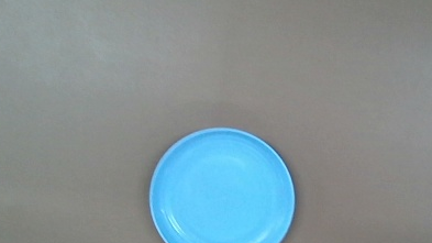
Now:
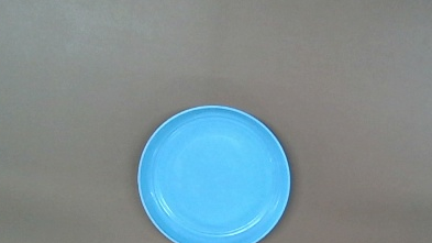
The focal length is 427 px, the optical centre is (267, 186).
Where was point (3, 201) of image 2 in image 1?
[19, 219]
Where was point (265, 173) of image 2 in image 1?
[270, 192]
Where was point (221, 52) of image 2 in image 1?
[229, 79]
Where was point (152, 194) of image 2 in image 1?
[162, 212]
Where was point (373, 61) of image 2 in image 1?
[371, 87]
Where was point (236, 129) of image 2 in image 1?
[243, 150]
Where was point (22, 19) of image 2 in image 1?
[44, 48]
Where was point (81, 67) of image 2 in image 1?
[98, 92]
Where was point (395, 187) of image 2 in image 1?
[393, 205]
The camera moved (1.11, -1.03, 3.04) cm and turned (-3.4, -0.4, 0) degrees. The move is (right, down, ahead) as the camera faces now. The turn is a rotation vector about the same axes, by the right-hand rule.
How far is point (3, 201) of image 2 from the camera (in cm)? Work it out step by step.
Same point in image 1: (19, 219)
Lens distortion: small
With the camera's turn undone = (19, 219) rotated by (3.4, 0.4, 0) degrees = (24, 194)
Disparity in x = 24 - 3 = 21 px
Pixels from centre = 24 - 267 = -243 px
Depth = (focal length * move right - pixels from centre * move ahead) / disparity = (427 * 1.11 - (-243) * 3.04) / 21 = (473.97 - (-738.72)) / 21 = 1212.69 / 21 = 57.7 cm
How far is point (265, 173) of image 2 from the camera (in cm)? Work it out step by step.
Same point in image 1: (270, 192)
Lens distortion: small
With the camera's turn undone = (270, 192) rotated by (3.4, 0.4, 0) degrees = (273, 167)
Disparity in x = 273 - 265 = 8 px, too small to triangulate
Estimated depth: about 57.0 cm
